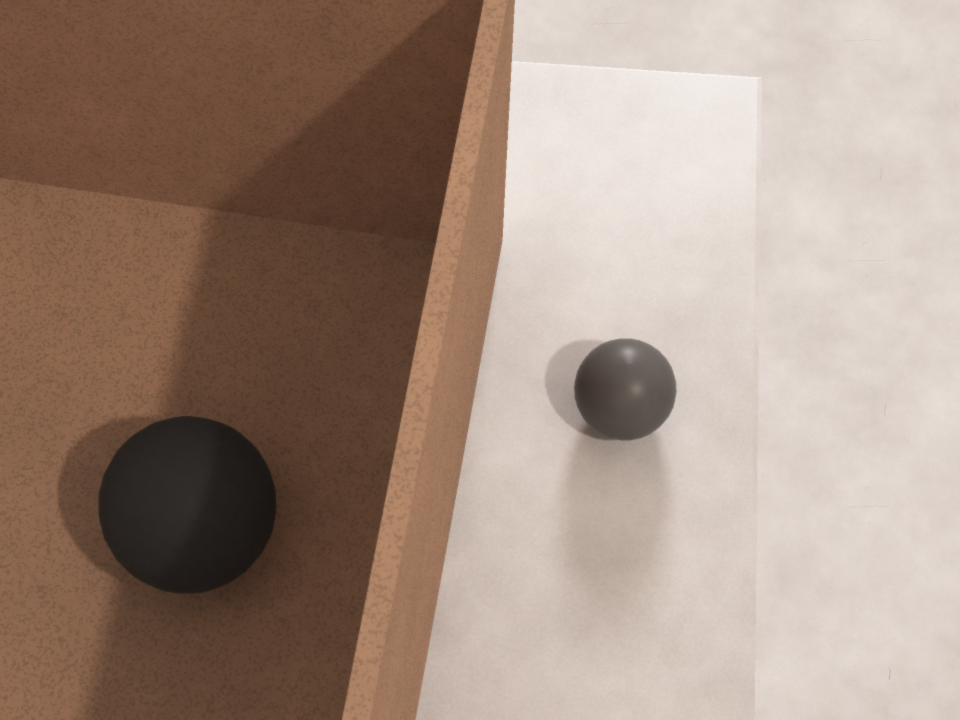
> how far is it the ball located at (187, 504) to pixel (473, 453)
(A) 8.0cm (B) 11.5cm (C) 16.3cm (D) 23.2cm
(B) 11.5cm
> Quick one: depth of the ball located at (187, 504)?
(A) 131.2cm (B) 68.1cm
(B) 68.1cm
> Range to pixel (715, 575)?
(A) 73.5cm (B) 35.9cm
(A) 73.5cm
> Estimate the distance that separates pixel (249, 449) and pixel (254, 499).
(A) 1.8cm (B) 3.1cm
(A) 1.8cm
> distance from pixel (38, 435) to pixel (447, 570)?
(A) 14.7cm (B) 26.7cm (C) 48.7cm (D) 8.1cm
(A) 14.7cm
